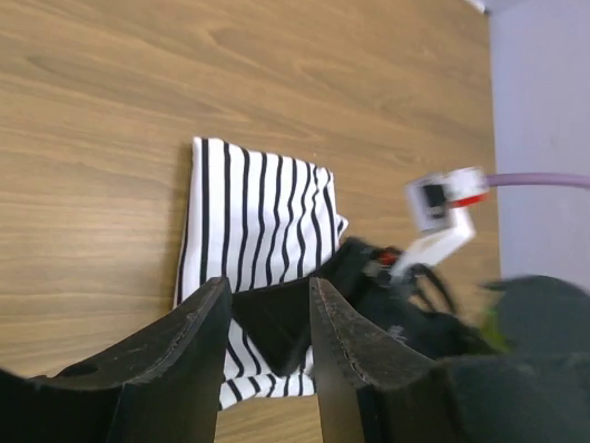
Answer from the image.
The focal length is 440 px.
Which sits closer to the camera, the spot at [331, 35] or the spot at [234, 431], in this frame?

The spot at [234, 431].

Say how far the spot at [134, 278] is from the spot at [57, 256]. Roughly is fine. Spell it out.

Six centimetres.

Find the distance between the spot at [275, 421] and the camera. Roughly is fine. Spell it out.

Forty centimetres.

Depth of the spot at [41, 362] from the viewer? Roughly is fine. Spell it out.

Twenty-eight centimetres.

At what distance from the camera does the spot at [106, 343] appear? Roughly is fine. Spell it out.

Thirty-one centimetres.

